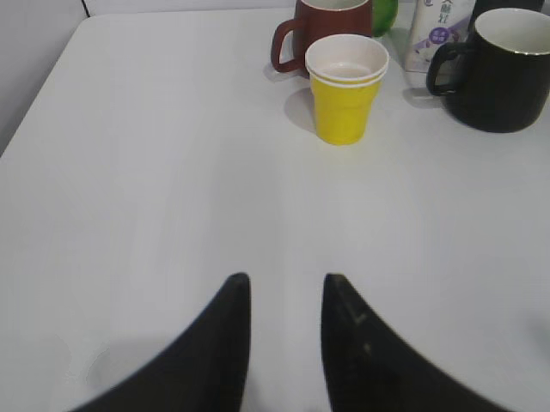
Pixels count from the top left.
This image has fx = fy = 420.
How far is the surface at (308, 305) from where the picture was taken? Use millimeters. 300mm, roughly.
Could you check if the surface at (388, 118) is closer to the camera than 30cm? no
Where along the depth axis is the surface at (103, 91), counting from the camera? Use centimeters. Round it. Looks like 49cm.
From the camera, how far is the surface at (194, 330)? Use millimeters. The camera is 87mm from the surface at (194, 330).
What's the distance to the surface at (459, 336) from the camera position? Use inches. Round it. It's 11in away.
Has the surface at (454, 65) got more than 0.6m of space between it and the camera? no
